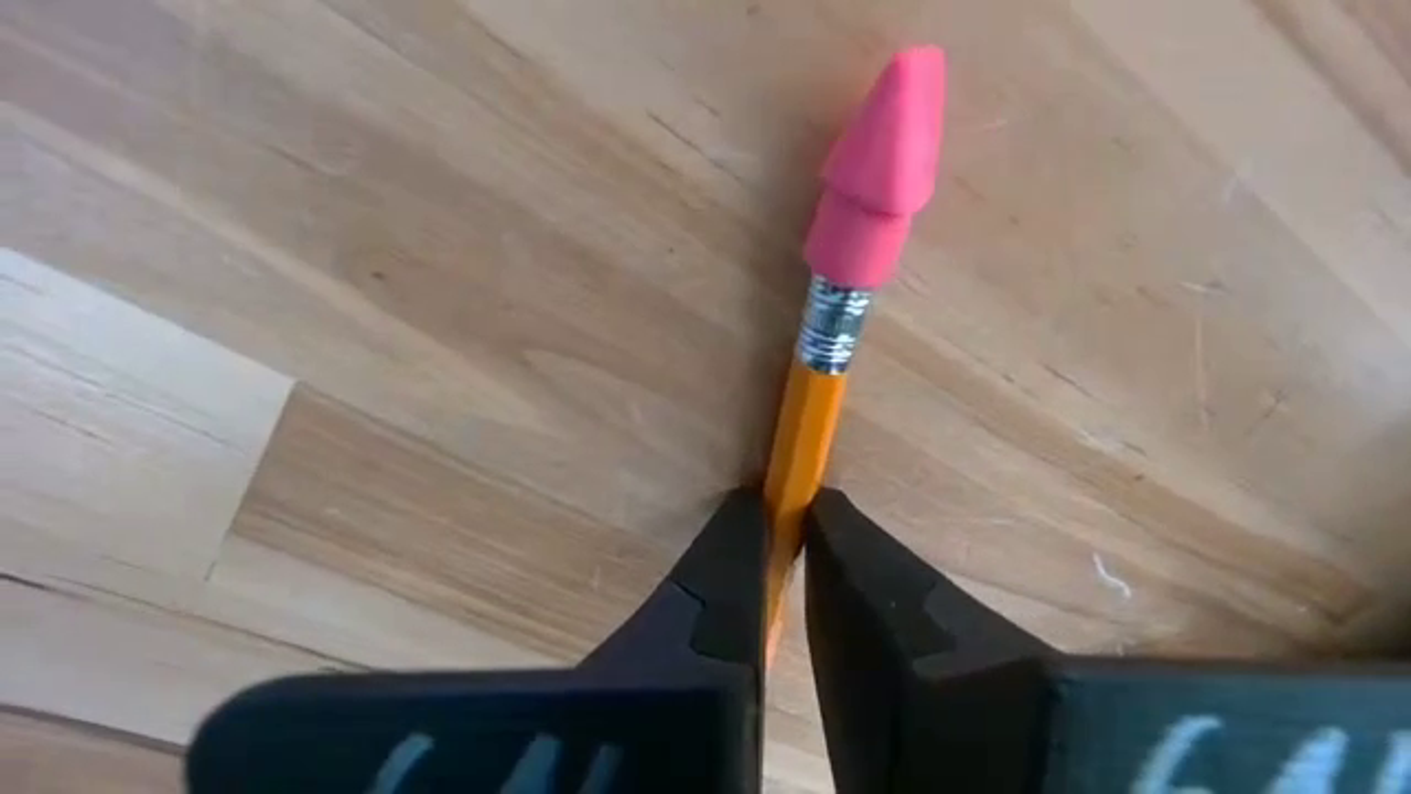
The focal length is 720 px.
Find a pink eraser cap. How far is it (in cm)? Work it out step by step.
Pixel: (878, 168)
Edges: (827, 280), (942, 51)
Apparent size = sqrt((942 - 827)^2 + (280 - 51)^2) = 256 px
Physical size ≈ 2.6 cm
Distance from the camera = focal length * physical size / apparent size = 720 * 2.6 / 256 = 7.3 cm
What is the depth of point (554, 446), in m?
0.10
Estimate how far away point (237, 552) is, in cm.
10.6
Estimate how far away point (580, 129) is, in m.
0.08
